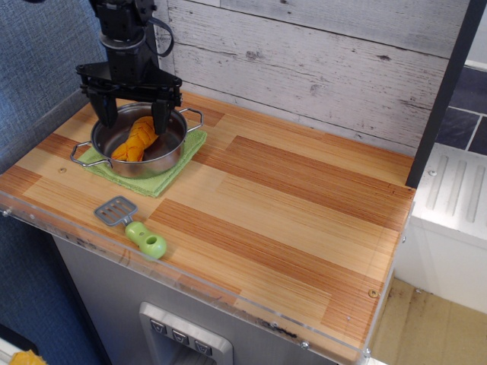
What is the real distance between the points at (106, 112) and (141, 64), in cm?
7.1
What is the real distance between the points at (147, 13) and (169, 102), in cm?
9.1
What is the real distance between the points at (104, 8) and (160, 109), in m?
0.108
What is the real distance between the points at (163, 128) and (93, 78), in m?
0.083
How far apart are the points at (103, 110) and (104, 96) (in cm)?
1.8
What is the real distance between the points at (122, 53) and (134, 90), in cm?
5.1
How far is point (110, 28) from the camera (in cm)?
39.5
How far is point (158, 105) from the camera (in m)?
0.453
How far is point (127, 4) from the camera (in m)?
0.381
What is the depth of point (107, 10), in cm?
38.2
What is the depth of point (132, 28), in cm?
39.3
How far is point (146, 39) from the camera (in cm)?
43.9
